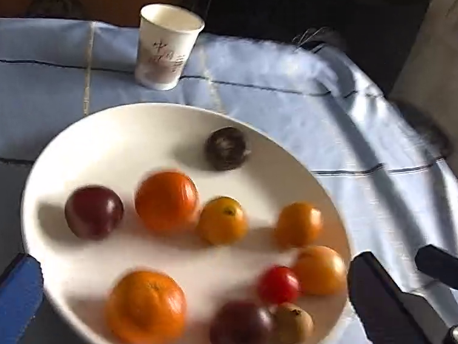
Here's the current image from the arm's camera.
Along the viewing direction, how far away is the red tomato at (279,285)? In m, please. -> Approximately 0.240 m.
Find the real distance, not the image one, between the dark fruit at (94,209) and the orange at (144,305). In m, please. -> Approximately 0.077 m.
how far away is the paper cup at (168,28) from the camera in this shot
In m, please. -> Approximately 0.379 m.
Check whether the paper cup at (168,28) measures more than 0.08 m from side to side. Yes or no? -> No.
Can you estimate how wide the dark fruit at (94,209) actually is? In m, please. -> Approximately 0.040 m.
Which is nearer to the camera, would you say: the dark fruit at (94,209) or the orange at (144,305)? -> The orange.
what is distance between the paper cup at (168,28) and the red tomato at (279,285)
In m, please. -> Approximately 0.276 m.
